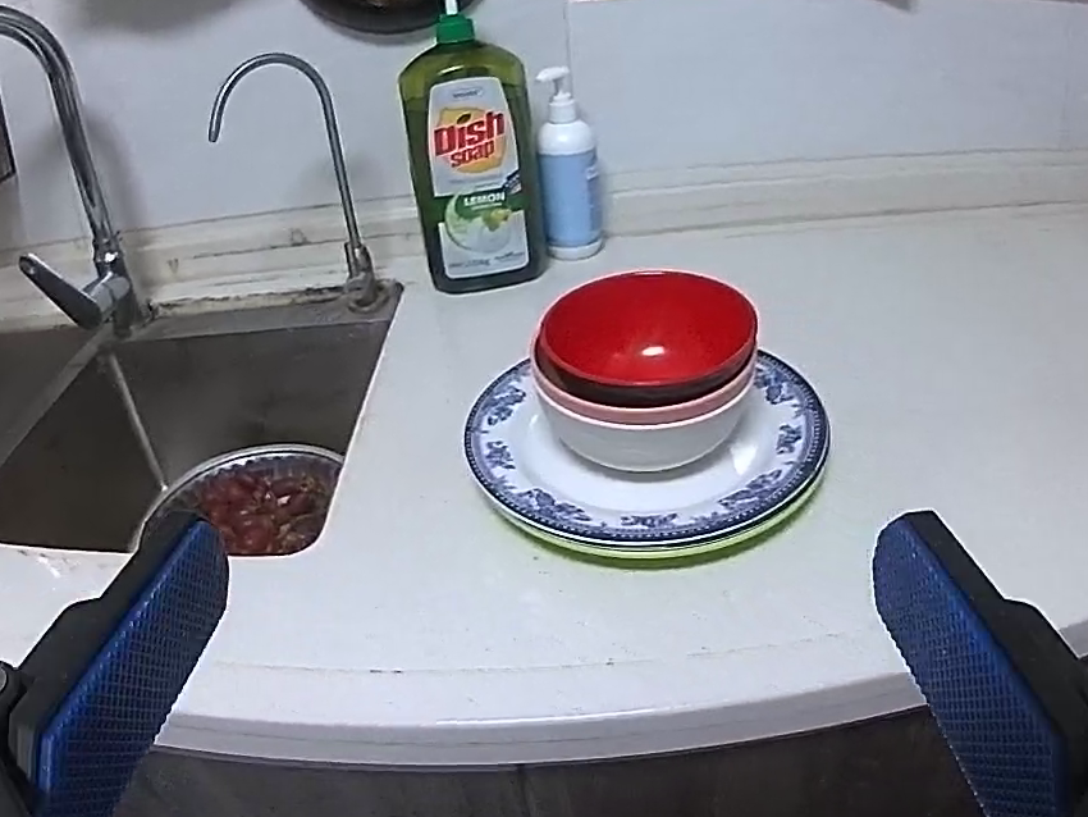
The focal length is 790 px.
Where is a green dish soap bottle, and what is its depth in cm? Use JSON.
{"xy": [464, 90], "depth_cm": 64.0}
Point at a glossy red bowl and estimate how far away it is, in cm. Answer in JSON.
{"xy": [626, 338], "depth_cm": 47.1}
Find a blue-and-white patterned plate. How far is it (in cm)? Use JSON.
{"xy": [548, 488], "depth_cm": 42.9}
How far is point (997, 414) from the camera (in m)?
0.466
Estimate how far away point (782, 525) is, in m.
0.405
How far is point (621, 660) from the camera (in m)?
0.336
